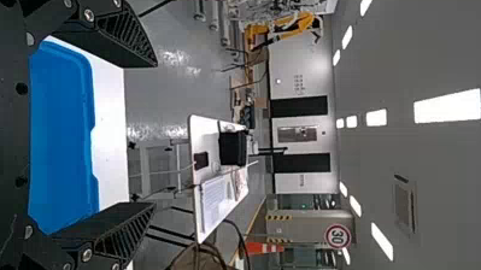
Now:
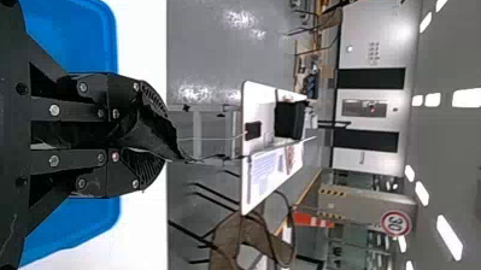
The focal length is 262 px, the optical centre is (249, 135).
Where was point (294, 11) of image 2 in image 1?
[226, 50]
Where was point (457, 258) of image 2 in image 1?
[391, 259]
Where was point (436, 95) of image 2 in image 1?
[354, 118]
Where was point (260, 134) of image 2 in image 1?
[208, 163]
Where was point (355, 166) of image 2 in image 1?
[296, 189]
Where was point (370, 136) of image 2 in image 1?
[306, 159]
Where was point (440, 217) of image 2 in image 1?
[372, 224]
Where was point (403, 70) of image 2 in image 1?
[325, 98]
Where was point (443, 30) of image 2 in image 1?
[350, 64]
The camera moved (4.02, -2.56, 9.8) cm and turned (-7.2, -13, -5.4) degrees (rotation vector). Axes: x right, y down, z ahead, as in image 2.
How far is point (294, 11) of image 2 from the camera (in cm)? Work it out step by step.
Same point in image 1: (226, 50)
Lens distortion: small
Without the rotation = (226, 50) rotated by (7.2, 13, 5.4) degrees = (296, 12)
Shift in x = 296 − 294 = 2 px, too small to triangulate
Depth by eye ≈ 415.2 cm
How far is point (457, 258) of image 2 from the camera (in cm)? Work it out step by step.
Same point in image 1: (391, 259)
Lens distortion: small
Without the rotation = (391, 259) rotated by (7.2, 13, 5.4) degrees = (455, 253)
Shift in y = 253 − 258 = -5 px, too small to triangulate
Depth by eye ≈ 402.2 cm
